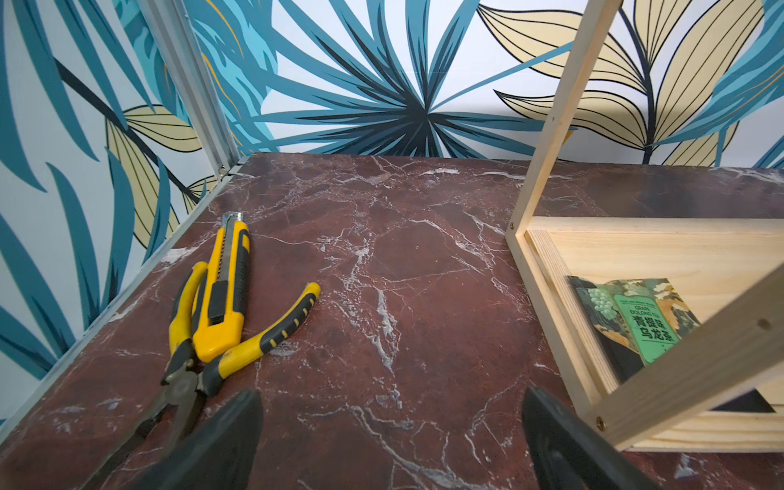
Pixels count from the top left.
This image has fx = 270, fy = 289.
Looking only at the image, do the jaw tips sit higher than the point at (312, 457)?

yes

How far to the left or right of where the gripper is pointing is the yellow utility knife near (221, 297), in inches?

5.1 inches to the left

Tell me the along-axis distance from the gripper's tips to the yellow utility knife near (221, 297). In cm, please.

11.0 centimetres

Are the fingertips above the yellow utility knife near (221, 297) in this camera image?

no

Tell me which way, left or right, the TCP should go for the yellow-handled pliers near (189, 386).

left

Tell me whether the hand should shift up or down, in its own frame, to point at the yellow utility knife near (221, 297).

down

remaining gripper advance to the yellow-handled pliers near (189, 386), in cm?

5.4 centimetres

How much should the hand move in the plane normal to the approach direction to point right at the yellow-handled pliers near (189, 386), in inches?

5.0 inches to the left, 2.6 inches down

